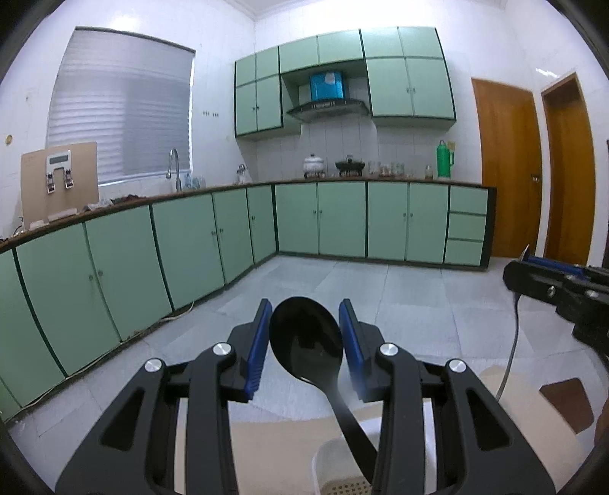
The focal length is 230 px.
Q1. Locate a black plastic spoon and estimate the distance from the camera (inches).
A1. [304, 338], 5 in

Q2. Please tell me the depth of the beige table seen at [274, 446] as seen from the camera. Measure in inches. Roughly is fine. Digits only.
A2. 8

